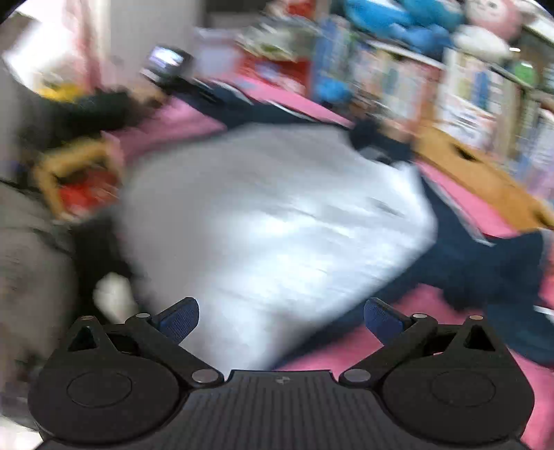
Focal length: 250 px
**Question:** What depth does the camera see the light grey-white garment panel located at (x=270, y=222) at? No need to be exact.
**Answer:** 31 cm.

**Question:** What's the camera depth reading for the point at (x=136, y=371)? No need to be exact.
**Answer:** 5 cm.

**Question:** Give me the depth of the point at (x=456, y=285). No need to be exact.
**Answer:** 28 cm.

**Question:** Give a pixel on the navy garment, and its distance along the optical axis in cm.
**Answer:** (x=485, y=266), 30 cm

